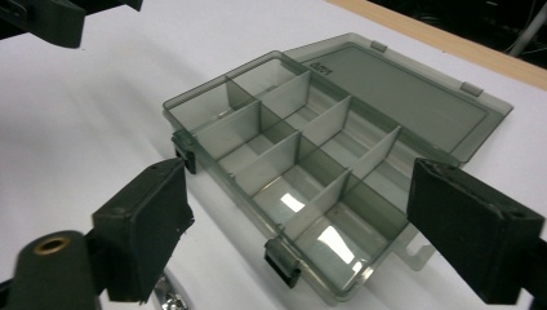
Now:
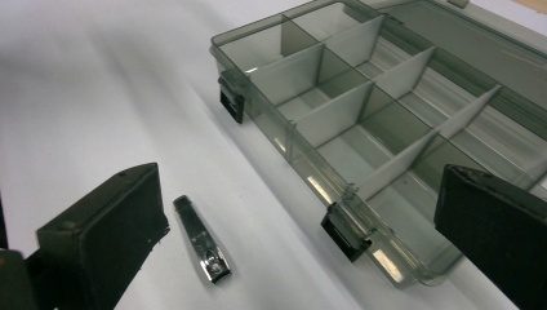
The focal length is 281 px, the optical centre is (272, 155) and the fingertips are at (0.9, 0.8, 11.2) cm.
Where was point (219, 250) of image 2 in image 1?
[176, 292]
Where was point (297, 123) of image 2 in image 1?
[236, 175]
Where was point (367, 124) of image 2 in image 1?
[303, 164]
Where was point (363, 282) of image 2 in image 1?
[301, 304]
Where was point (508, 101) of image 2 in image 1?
[409, 137]
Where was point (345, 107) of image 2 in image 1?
[279, 155]
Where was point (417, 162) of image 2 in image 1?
[344, 194]
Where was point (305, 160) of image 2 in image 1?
[246, 205]
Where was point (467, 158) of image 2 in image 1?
[373, 191]
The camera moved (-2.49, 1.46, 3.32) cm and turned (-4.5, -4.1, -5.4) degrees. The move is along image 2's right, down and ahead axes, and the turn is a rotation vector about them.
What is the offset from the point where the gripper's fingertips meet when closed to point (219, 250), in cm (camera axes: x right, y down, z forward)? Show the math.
Match in image 1: (176, 292)
Lens distortion: small
Without the rotation = (176, 292) rotated by (4.5, 4.1, 5.4) degrees = (190, 255)
Disparity in x = 190 - 219 = -29 px
Pixels from centre = 190 - 272 = -82 px
Depth = (focal length × move right - pixels from centre × move ahead) / disparity = (281 × (-2.49) - (-82) × 3.32) / (-29) = (-699.69 - (-272.24)) / (-29) = -427.45 / (-29) = 14.7 cm
Right of the camera = (x - centre x) × depth / focal length = (219 - 272) × 14.7 / 281 = -2.8 cm
Down from the camera = (y - centre y) × depth / focal length = (250 - 155) × 14.7 / 281 = 5.0 cm
From the fingertips = (right, down, depth) - fingertips = (-2.8, 5.0, 14.7) - (0.9, 0.8, 11.2) = (-3.7, 4.2, 3.5) cm
Between the fingers? no
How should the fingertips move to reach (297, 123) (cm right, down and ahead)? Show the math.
Match in image 1: (236, 175)
Lens distortion: small
Without the rotation = (236, 175) rotated by (4.5, 4.1, 5.4) degrees = (256, 150)
Disparity in x = 256 - 297 = -41 px
Pixels from centre = 256 - 272 = -16 px
Depth = (focal length × move right - pixels from centre × move ahead) / disparity = (281 × (-2.49) - (-16) × 3.32) / (-41) = (-699.69 - (-53.12)) / (-41) = -646.57 / (-41) = 15.8 cm
Right of the camera = (x - centre x) × depth / focal length = (297 - 272) × 15.8 / 281 = 1.4 cm
Down from the camera = (y - centre y) × depth / focal length = (123 - 155) × 15.8 / 281 = -1.8 cm
From the fingertips = (right, down, depth) - fingertips = (1.4, -1.8, 15.8) - (0.9, 0.8, 11.2) = (0.5, -2.6, 4.6) cm
Between the fingers? no
